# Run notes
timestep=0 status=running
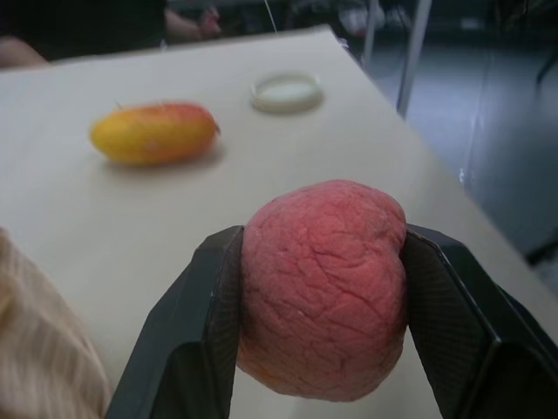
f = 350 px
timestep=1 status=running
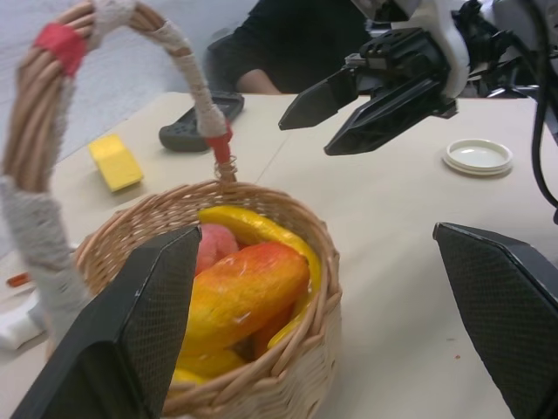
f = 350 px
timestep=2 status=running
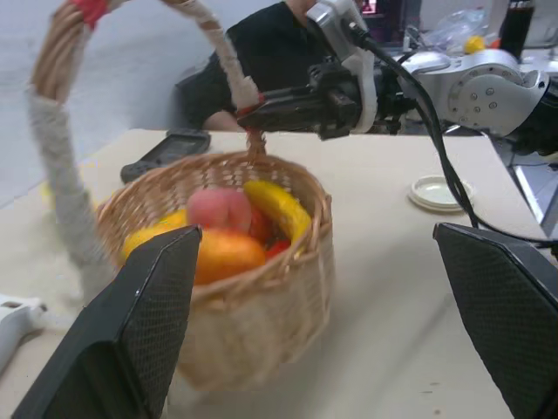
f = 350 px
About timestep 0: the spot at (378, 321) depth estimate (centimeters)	7
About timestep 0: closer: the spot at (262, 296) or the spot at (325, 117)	spot at (262, 296)
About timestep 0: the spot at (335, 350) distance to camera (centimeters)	7
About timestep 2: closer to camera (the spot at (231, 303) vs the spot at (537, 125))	spot at (231, 303)
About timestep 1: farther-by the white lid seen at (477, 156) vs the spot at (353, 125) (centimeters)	30
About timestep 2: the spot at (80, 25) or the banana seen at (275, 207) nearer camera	spot at (80, 25)
